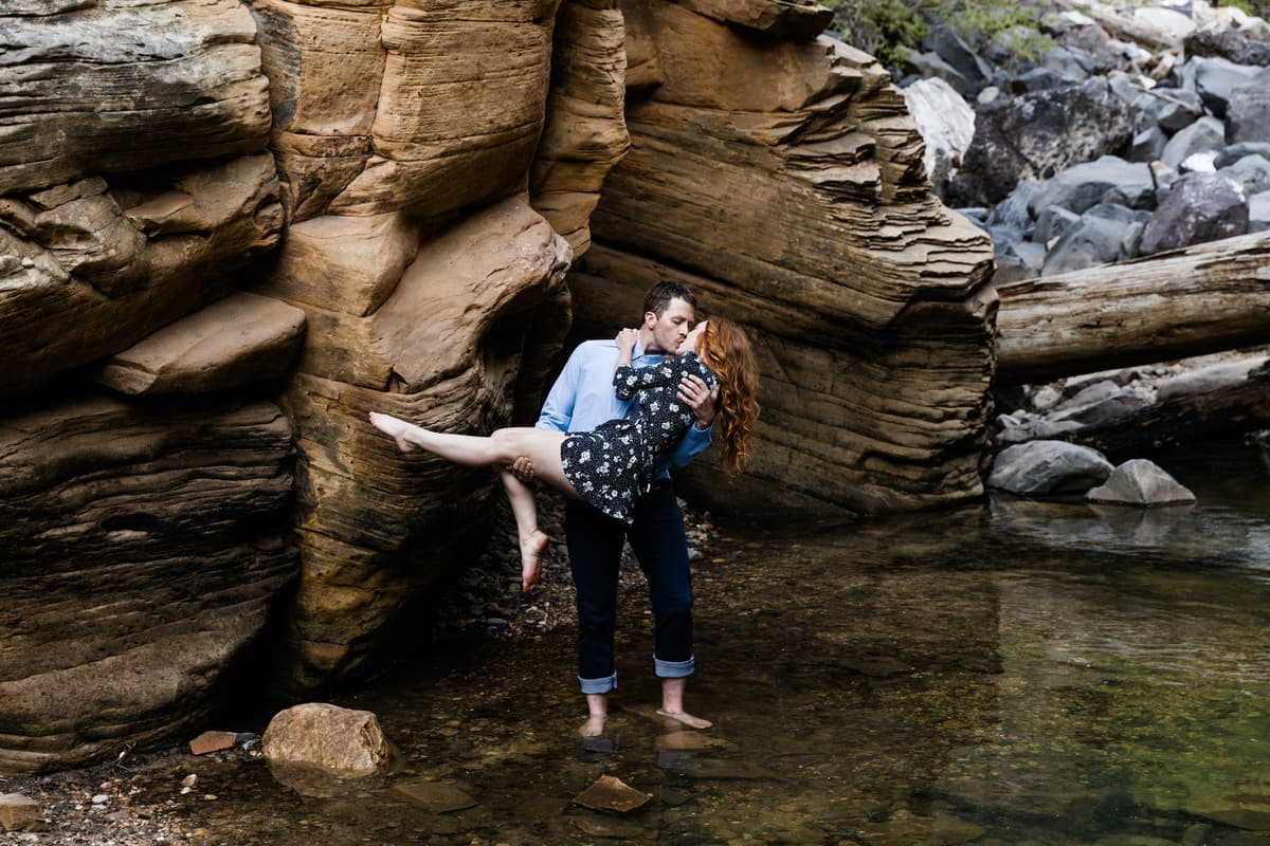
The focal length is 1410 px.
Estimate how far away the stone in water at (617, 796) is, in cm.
502.0
